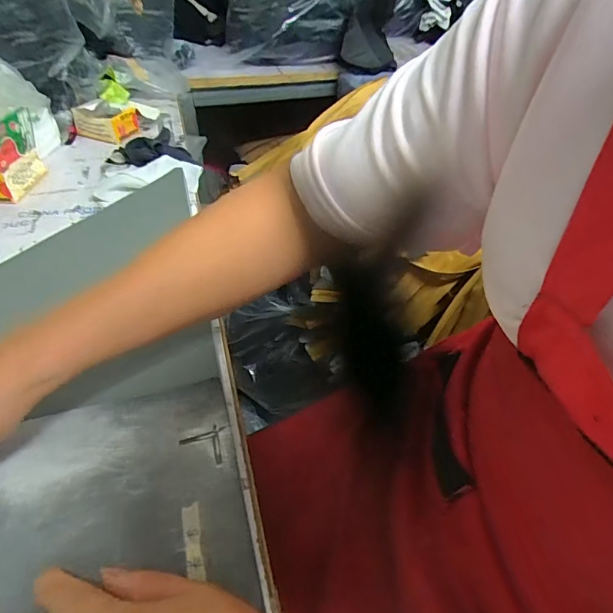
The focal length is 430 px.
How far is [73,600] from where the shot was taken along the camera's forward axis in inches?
8.19

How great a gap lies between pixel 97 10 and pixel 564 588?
112.8cm

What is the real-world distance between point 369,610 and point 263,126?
1.262 m

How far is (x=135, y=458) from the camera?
0.294 metres

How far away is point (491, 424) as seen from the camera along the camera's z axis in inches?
11.72

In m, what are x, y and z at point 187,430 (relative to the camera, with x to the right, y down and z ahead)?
(-0.087, 0.090, 0.310)

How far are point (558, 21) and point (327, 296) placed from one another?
20.30 inches

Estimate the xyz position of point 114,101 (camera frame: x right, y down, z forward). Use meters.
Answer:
(-0.349, -0.373, 0.775)

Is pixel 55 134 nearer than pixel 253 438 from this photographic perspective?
No

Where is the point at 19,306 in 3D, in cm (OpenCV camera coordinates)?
(-31.0, 0.0, 46.2)

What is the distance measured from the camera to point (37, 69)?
731 mm

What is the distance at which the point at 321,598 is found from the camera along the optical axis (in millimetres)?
372

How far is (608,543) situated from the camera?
0.221 m

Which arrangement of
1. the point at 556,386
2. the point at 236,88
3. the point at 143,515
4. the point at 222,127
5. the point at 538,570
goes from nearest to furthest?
the point at 556,386 → the point at 538,570 → the point at 143,515 → the point at 236,88 → the point at 222,127

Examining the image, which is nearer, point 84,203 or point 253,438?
point 253,438

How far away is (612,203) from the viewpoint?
18.4 centimetres

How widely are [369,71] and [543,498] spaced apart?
112.2 centimetres

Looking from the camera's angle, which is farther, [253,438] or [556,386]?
[253,438]

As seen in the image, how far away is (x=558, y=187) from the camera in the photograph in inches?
7.66

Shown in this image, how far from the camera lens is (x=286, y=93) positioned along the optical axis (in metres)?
1.133

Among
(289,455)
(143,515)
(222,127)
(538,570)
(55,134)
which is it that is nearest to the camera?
(538,570)

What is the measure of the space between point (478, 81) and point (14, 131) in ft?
2.059

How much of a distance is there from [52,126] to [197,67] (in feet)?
1.616
